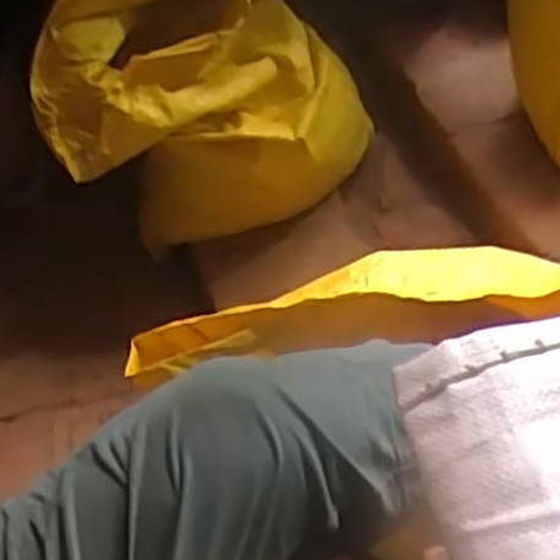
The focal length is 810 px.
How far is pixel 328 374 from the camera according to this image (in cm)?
49.4

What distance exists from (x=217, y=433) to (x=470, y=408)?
0.155m

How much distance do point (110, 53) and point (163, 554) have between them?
29.88 inches

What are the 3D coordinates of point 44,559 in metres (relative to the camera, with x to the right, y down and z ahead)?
(-0.116, 0.138, 0.392)

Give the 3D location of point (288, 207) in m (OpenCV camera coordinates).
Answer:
(0.011, -0.090, 1.024)

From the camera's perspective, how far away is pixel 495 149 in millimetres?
1080

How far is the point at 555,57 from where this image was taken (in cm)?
100.7

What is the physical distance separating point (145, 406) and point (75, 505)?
0.063m

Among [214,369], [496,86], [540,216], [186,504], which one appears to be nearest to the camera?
[186,504]

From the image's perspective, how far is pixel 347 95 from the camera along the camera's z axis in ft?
3.413

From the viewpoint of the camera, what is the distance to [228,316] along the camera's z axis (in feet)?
2.113

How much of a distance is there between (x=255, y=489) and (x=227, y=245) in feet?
2.385

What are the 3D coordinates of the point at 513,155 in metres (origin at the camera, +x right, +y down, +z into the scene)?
(0.302, -0.160, 1.073)

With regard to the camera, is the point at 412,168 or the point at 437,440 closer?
the point at 437,440

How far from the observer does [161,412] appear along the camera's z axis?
0.424m

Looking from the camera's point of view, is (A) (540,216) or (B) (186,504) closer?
(B) (186,504)

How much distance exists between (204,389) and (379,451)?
0.127m

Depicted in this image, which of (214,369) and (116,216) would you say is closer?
(214,369)

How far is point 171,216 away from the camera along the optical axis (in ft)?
3.476

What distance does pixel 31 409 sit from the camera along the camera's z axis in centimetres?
99.7

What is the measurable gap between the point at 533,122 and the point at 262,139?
354 mm

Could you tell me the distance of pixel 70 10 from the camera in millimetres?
959

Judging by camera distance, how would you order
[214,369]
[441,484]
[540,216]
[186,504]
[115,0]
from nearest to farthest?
1. [441,484]
2. [186,504]
3. [214,369]
4. [115,0]
5. [540,216]
